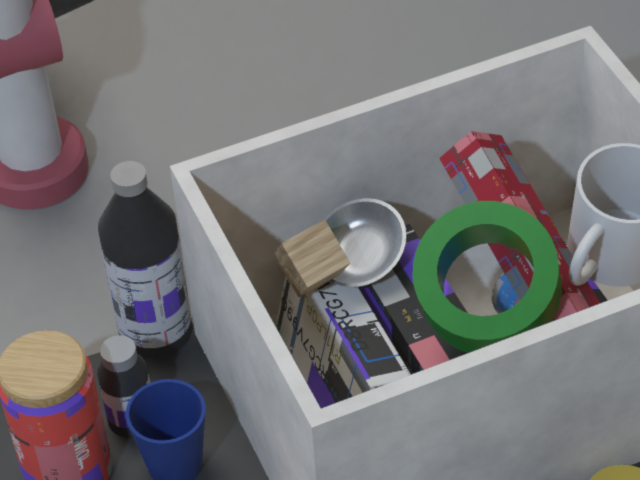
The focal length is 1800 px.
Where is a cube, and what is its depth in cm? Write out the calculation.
Position in the image: (311, 258)
Endpoints: (298, 234), (325, 282)
Span in the image = sqrt((325 - 298)^2 + (282 - 234)^2) = 55 px
Real span ≈ 4.6 cm
Depth = focal length * real span / span in the image = 1800 * 4.6 / 55 = 150.5 cm
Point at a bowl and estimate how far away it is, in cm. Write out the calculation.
Position in the image: (367, 239)
Endpoints: (362, 199), (370, 282)
Span in the image = sqrt((370 - 362)^2 + (282 - 199)^2) = 83 px
Real span ≈ 7.7 cm
Depth = focal length * real span / span in the image = 1800 * 7.7 / 83 = 167.0 cm
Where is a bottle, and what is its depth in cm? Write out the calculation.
Position in the image: (144, 265)
Endpoints: (105, 266), (180, 252)
Span in the image = sqrt((180 - 105)^2 + (266 - 252)^2) = 76 px
Real span ≈ 6.6 cm
Depth = focal length * real span / span in the image = 1800 * 6.6 / 76 = 156.3 cm
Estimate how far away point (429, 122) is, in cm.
157.9
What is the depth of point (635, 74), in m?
1.878
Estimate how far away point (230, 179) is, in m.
1.525
